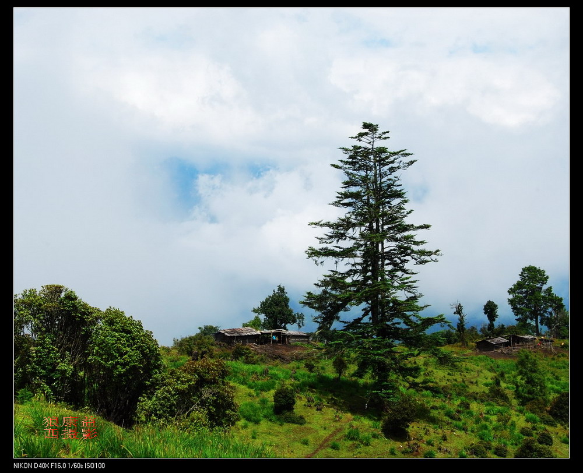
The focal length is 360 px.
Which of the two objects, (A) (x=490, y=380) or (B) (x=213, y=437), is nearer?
(B) (x=213, y=437)

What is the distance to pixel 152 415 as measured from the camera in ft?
49.9

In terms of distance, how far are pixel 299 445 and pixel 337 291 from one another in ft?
36.0

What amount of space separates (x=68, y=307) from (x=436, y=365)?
34.4 metres

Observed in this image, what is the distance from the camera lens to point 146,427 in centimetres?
1223

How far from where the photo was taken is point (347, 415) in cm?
2297

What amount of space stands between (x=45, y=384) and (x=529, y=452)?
22981 mm

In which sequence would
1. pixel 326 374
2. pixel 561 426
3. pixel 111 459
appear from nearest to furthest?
pixel 111 459
pixel 561 426
pixel 326 374

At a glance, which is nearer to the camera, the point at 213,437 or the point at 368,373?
the point at 213,437

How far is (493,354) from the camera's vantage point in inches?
2024

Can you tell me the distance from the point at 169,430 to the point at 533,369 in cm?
3533

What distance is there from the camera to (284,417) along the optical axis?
2109cm

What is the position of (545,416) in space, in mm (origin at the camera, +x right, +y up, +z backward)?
(17156, -12164, -24531)

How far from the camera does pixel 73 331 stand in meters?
17.4

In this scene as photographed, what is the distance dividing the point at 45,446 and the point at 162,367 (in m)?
10.9

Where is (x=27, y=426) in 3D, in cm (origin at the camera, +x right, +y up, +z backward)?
(-716, -517, -988)

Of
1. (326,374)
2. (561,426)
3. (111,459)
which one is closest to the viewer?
(111,459)

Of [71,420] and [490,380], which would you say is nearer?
[71,420]

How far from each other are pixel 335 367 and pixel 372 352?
25.0 feet

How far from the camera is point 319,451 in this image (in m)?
17.6

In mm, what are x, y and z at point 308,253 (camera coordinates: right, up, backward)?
(1252, -1296, -27422)

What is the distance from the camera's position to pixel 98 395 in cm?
1684

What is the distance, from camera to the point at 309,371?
31469 millimetres
